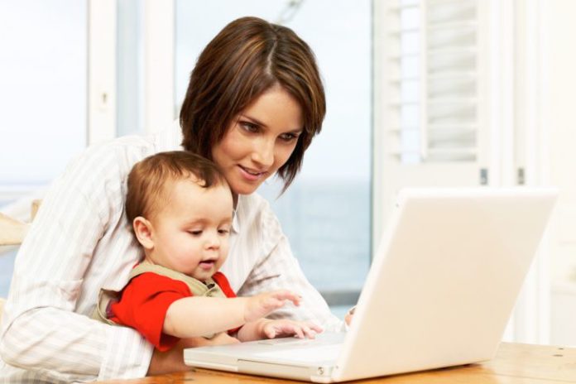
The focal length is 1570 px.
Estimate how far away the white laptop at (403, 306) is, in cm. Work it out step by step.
Edge pixels: (183, 353), (514, 306)
Real size ~ 35.5 cm
Size in pixels = sqrt((514 - 183)**2 + (353 - 306)**2) = 334 px
Distance from the camera = focal length * real size / size in pixels = 1570 * 35.5 / 334 = 166.9 cm
